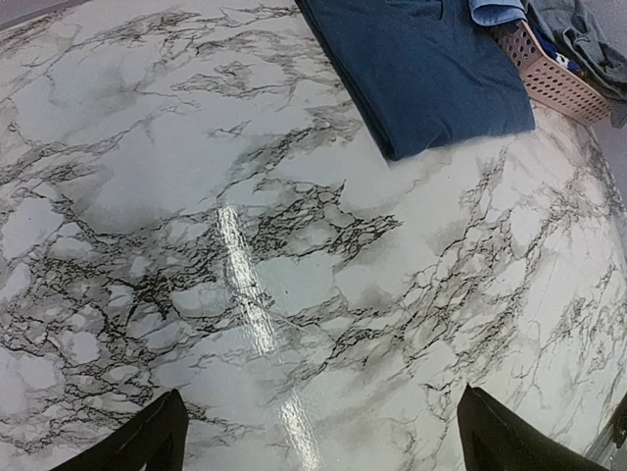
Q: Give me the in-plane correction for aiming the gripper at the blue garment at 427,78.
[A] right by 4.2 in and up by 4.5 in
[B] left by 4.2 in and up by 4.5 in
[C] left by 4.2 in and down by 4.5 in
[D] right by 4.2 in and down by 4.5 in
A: A
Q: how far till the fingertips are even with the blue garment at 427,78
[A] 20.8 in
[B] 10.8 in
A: B
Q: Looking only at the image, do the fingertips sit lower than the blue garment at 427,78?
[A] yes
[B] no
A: A
